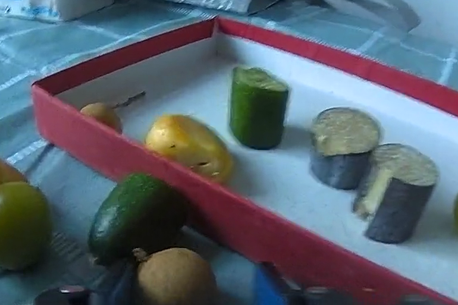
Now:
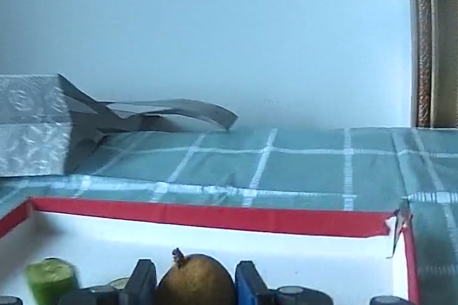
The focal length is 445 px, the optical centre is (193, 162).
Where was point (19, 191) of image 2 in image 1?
[190, 18]
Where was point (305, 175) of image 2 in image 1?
out of view
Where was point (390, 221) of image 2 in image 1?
out of view
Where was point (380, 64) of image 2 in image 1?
out of view
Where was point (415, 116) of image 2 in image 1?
out of view
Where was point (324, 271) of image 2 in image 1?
out of view
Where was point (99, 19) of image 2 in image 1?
out of view
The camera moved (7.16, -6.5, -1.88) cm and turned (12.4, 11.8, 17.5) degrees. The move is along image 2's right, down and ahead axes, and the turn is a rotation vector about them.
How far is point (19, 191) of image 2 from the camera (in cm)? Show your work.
In image 1: (190, 18)
Lens distortion: too large to triangulate
Estimated depth ≈ 48.0 cm
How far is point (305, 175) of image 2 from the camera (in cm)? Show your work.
In image 1: out of view, so can't triangulate
Estimated depth ≈ 43.8 cm
